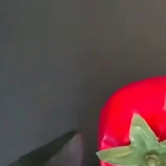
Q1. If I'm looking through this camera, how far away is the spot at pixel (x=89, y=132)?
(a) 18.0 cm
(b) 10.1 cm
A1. (a) 18.0 cm

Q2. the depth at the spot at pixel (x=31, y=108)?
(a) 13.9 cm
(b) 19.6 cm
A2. (b) 19.6 cm

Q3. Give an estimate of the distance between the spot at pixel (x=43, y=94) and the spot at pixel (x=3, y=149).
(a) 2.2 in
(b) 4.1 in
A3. (a) 2.2 in

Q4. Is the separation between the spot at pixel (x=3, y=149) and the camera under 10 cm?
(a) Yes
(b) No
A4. (b) No

